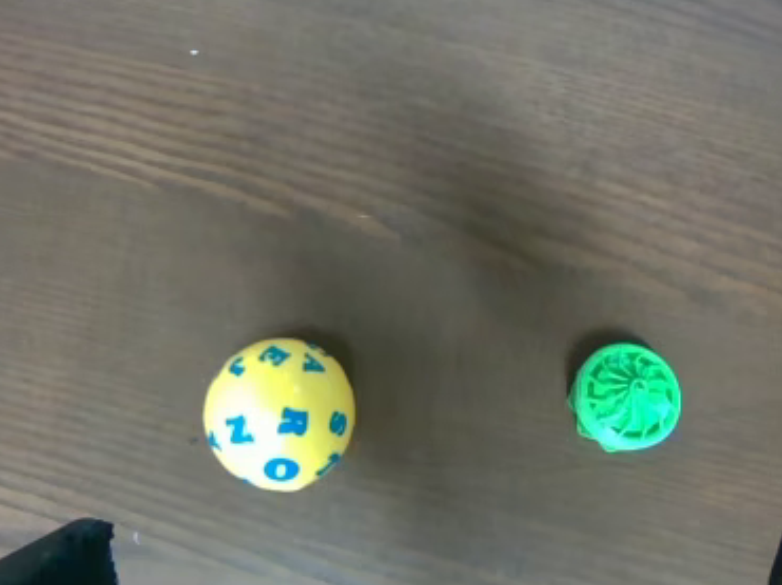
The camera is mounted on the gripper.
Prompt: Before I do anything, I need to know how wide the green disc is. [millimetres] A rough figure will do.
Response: approximately 51 millimetres

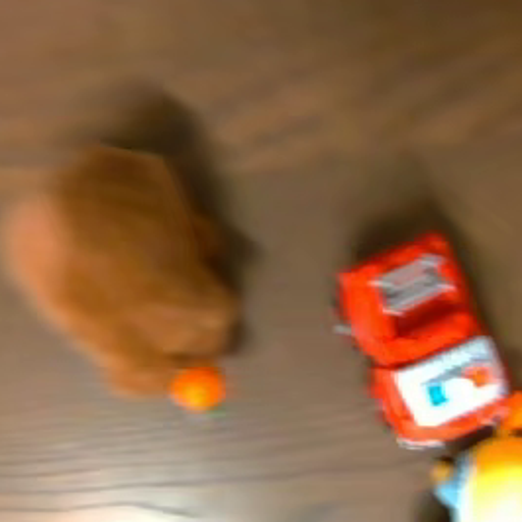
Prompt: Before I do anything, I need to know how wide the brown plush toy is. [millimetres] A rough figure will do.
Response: approximately 101 millimetres

